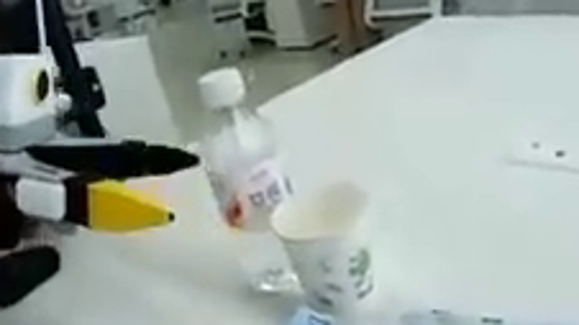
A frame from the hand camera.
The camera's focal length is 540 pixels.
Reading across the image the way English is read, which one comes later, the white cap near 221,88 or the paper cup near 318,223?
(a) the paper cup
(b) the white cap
(a)
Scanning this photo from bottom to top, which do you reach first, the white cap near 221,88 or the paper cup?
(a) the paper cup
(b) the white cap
(a)
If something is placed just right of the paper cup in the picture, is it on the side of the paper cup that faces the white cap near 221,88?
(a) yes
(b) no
(b)
